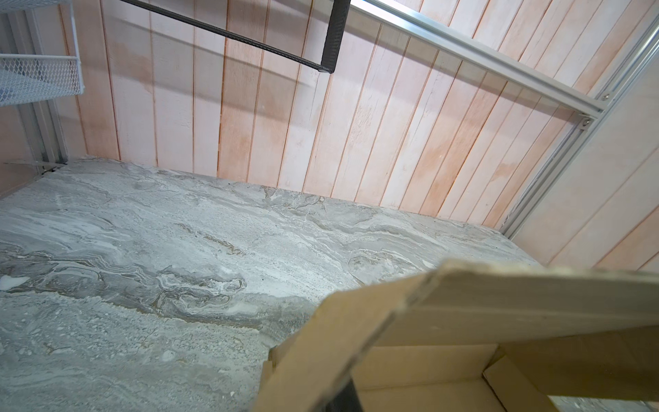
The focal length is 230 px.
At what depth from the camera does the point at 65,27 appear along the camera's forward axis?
14.87 inches

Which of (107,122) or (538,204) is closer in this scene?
(107,122)

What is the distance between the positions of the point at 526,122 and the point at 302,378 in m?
0.83

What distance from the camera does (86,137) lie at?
0.45 m

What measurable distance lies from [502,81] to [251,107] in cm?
59.9

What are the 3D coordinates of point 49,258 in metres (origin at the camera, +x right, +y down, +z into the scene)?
(-0.315, 0.049, 0.265)

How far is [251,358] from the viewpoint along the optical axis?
0.24 meters

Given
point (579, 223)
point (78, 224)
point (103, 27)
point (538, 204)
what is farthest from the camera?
point (538, 204)

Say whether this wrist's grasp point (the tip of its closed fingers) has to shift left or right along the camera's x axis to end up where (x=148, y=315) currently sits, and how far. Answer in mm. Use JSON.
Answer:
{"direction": "left", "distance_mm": 183}

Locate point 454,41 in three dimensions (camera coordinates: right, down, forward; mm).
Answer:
(262, -318, 460)

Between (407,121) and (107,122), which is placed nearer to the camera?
(107,122)

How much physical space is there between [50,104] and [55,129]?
1.64 inches

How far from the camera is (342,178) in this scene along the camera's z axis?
0.60m

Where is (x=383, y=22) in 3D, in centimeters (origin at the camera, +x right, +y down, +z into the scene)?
(11.3, -33.2, 43.1)

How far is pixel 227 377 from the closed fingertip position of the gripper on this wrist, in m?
0.18

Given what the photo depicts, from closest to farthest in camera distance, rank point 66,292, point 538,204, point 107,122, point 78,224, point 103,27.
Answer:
point 66,292, point 78,224, point 103,27, point 107,122, point 538,204

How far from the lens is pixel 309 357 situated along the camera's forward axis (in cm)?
7.8

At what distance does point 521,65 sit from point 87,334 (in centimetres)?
81.9

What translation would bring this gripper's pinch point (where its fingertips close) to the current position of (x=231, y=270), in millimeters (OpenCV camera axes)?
(-126, 25, 229)

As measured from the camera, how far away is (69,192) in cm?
35.9

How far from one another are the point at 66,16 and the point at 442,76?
0.70m

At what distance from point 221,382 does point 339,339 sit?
20.3 centimetres

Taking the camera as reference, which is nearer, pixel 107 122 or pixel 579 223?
pixel 107 122

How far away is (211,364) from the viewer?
0.736ft

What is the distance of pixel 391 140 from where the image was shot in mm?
577

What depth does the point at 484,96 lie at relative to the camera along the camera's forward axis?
0.57m

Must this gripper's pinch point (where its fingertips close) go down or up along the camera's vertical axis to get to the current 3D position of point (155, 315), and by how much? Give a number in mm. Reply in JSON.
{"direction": "down", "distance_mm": 52}
